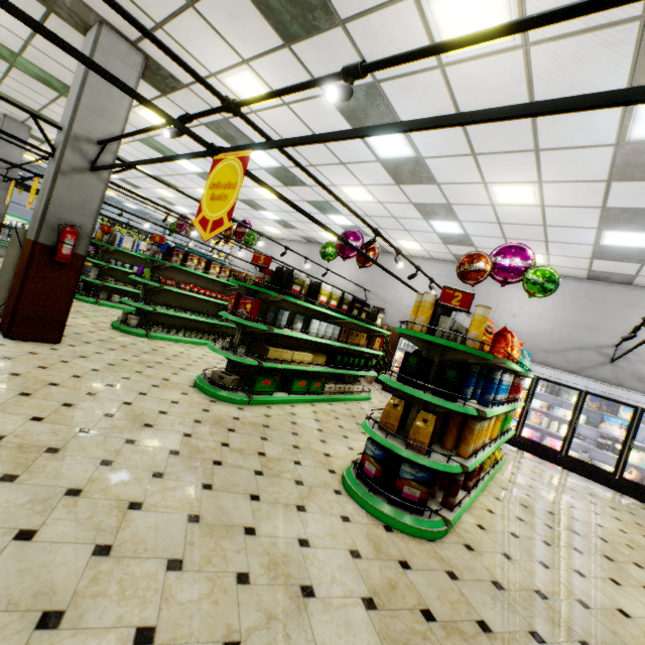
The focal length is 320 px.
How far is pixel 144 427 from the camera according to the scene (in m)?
3.59

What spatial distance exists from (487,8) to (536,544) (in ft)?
18.6

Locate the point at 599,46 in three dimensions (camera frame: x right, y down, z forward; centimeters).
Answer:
(263, -262, 306)

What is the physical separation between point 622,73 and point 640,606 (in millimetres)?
5292

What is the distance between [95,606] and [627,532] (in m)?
7.04

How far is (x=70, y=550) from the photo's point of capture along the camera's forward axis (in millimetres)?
1913

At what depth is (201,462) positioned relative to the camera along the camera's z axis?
3.27 meters

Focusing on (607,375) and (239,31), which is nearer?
(239,31)

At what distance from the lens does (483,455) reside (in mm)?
3994

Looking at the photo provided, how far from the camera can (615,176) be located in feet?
15.4

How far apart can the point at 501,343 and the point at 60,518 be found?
174 inches

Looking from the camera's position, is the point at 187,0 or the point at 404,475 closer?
the point at 404,475

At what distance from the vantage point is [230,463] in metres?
3.42

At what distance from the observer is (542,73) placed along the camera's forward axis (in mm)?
3490

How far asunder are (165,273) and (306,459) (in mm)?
6520

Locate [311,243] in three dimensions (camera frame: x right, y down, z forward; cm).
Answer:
(-51, -379, 1547)

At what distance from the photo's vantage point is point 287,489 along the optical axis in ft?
10.7

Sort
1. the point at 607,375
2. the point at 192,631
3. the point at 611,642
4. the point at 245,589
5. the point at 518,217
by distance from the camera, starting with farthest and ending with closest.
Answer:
1. the point at 607,375
2. the point at 518,217
3. the point at 611,642
4. the point at 245,589
5. the point at 192,631

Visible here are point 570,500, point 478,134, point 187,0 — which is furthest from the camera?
point 570,500

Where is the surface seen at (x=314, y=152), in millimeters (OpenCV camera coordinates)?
(-158, -3552, 6746)

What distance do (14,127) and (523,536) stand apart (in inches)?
673

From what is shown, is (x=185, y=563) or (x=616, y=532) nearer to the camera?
(x=185, y=563)

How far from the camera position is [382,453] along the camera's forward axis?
137 inches
